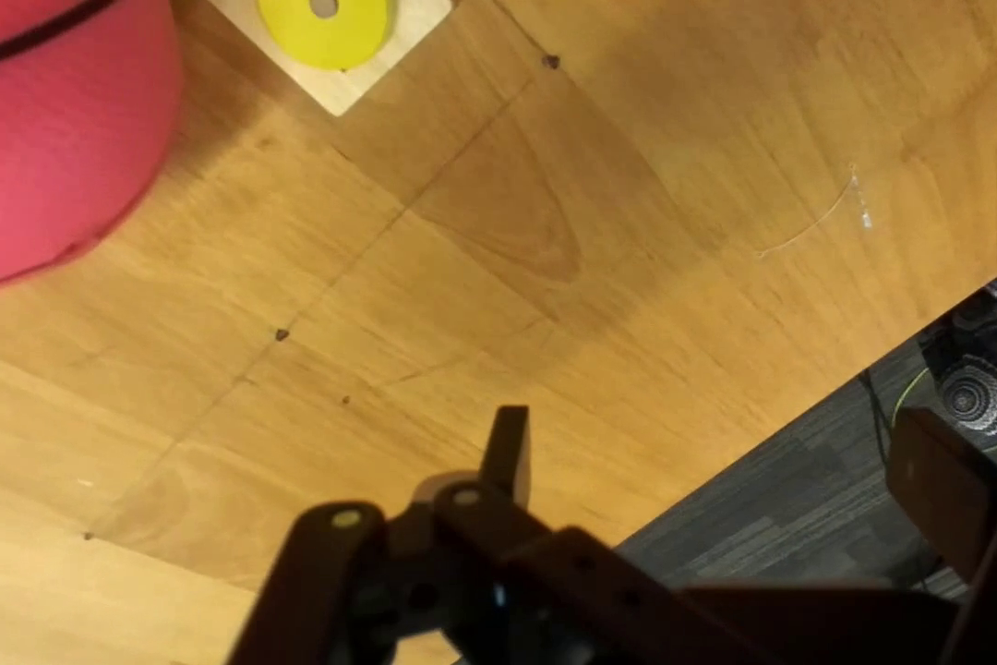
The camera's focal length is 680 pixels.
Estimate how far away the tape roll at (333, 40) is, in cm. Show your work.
Physical size ≈ 3.2 cm
Opposite edges: (270, 34), (386, 34)
Size in pixels = 386 − 270 = 116 px
Depth = focal length × physical size ÷ size in pixels = 680 × 3.2 ÷ 116 = 18.8 cm
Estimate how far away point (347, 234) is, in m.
0.258
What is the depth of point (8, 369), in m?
0.266
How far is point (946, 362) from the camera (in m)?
1.261
